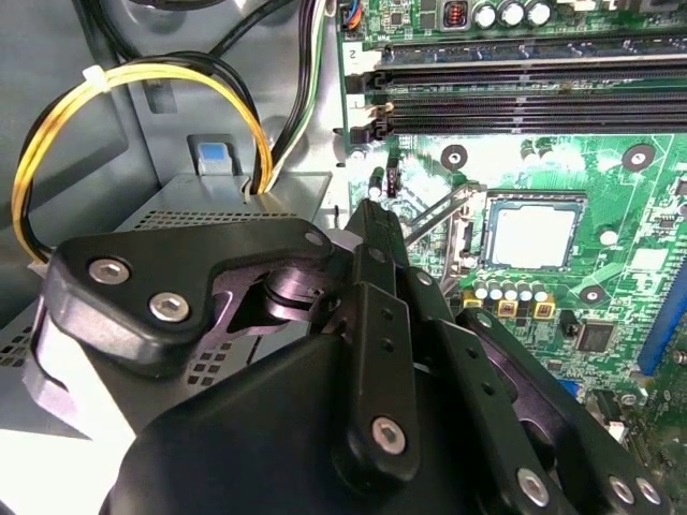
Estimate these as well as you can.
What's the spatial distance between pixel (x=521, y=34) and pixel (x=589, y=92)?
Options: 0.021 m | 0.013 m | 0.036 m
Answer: 0.036 m
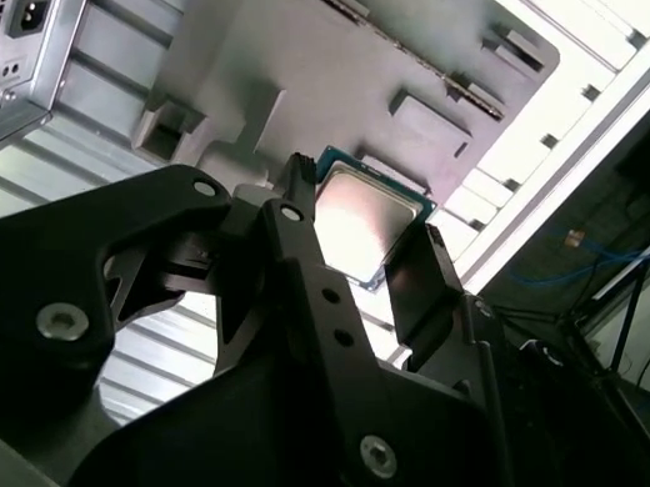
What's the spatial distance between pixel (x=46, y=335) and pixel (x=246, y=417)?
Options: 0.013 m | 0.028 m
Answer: 0.028 m
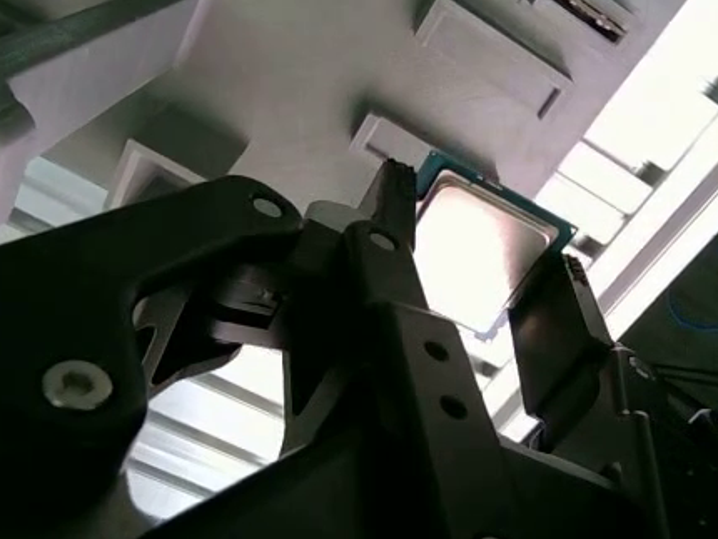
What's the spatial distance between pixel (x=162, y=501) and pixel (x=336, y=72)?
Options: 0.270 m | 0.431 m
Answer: 0.270 m
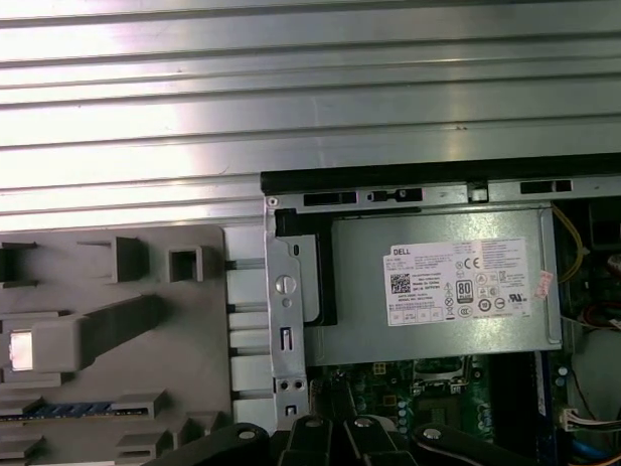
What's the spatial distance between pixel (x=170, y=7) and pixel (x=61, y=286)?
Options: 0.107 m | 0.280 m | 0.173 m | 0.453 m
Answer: 0.280 m
